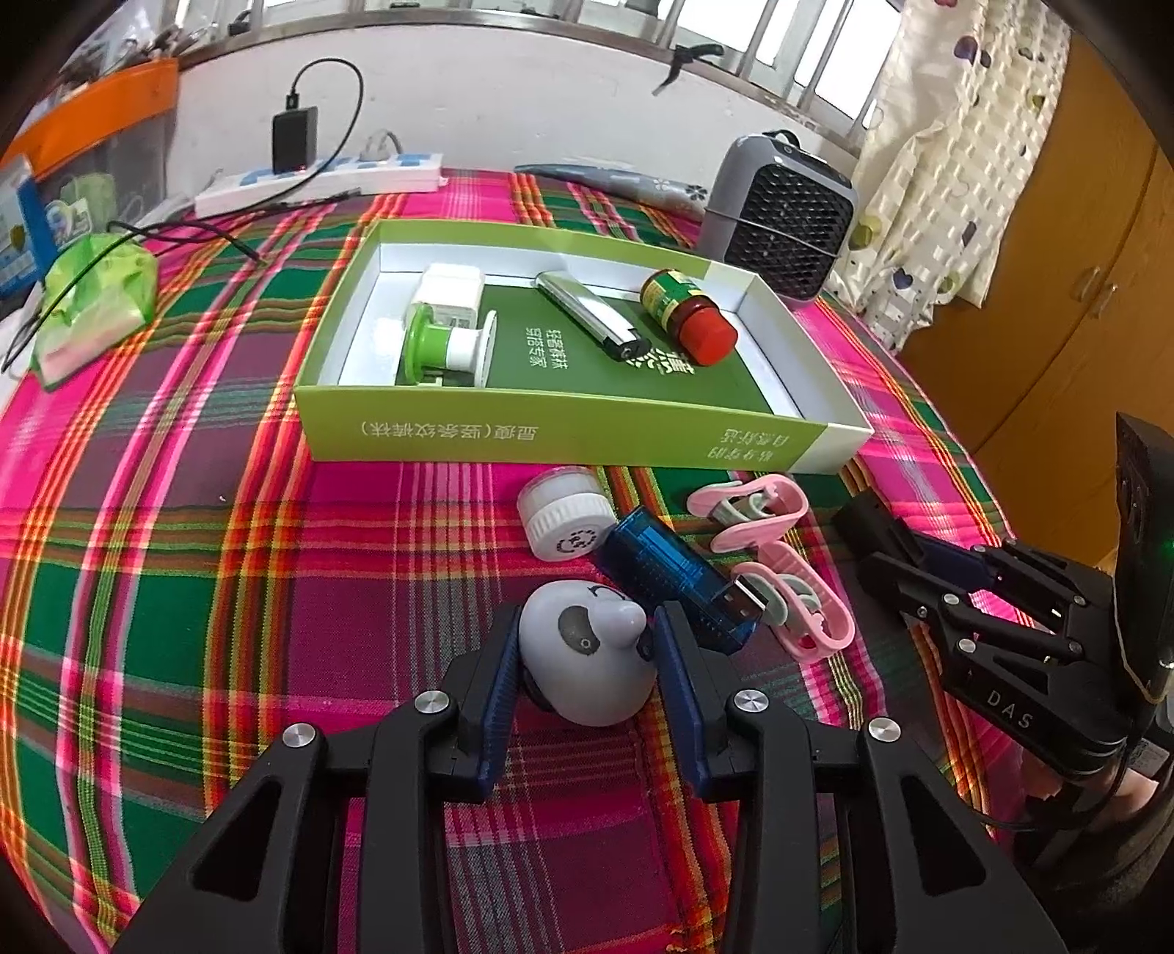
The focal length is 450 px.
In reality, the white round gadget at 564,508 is 0.025 metres wide.
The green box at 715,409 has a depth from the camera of 0.154 metres.
